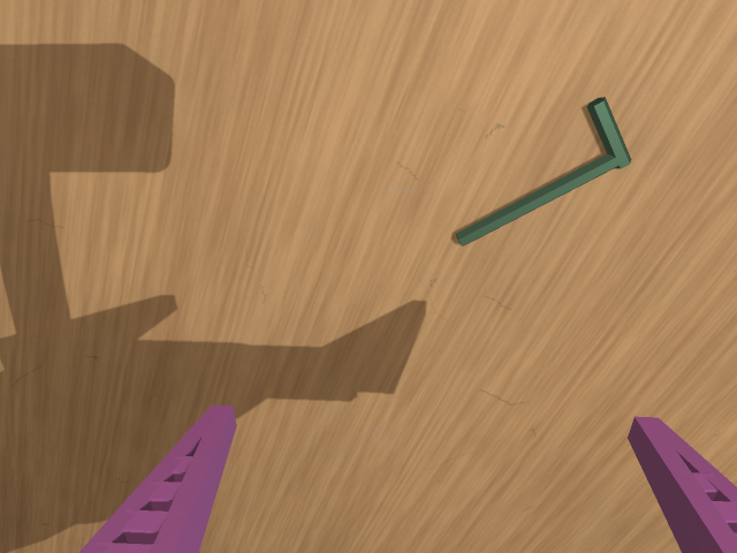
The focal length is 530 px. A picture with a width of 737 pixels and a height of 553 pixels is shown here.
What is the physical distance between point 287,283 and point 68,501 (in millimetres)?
179

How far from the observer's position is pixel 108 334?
0.21 metres

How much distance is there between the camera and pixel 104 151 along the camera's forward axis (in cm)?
17.5

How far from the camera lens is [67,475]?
25.4cm

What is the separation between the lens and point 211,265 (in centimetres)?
19.4

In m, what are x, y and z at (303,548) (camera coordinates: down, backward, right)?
(0.141, -0.272, -0.034)

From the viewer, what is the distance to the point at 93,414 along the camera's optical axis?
0.23 metres

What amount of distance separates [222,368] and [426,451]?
0.314 feet

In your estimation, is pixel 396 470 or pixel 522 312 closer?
pixel 522 312

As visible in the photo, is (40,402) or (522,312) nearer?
(522,312)

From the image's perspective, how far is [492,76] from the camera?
0.16 metres

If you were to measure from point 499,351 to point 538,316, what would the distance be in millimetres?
21

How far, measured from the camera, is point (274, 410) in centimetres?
22.7

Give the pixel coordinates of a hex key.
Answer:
[567,182]

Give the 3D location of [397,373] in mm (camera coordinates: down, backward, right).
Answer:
(39, -213, 12)

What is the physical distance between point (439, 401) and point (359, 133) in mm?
115

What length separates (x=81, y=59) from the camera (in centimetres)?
16.1
